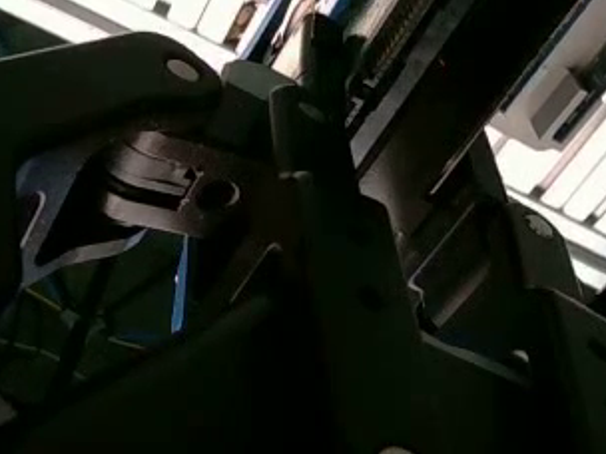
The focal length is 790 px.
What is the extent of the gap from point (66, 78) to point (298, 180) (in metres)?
0.031

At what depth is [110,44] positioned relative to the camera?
107mm

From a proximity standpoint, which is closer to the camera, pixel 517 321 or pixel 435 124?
pixel 517 321

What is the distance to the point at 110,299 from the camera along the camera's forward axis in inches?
54.06

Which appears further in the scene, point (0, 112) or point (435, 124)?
point (435, 124)

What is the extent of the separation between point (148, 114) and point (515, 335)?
5.7 cm

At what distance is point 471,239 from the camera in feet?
0.433

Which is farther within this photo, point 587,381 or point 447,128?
point 447,128

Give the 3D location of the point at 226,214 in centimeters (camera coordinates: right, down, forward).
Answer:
(-1.1, -0.2, 11.6)

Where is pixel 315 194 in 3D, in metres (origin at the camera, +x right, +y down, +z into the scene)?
(0.002, -0.004, 0.098)

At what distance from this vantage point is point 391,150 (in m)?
0.139

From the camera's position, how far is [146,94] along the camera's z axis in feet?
0.334

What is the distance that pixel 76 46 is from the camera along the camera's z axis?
0.103m

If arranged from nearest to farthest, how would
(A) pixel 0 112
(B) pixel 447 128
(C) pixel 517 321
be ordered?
(A) pixel 0 112 → (C) pixel 517 321 → (B) pixel 447 128

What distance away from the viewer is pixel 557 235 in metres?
0.131

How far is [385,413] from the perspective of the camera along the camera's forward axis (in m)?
0.074

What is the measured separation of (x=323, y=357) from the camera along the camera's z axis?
0.252 feet

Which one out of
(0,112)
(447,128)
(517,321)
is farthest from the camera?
(447,128)

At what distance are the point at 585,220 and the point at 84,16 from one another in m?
0.313

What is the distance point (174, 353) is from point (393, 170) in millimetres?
71

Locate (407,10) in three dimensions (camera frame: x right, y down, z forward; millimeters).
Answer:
(18, -37, 132)

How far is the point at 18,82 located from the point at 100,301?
4.080ft

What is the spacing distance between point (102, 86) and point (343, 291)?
1.62 inches
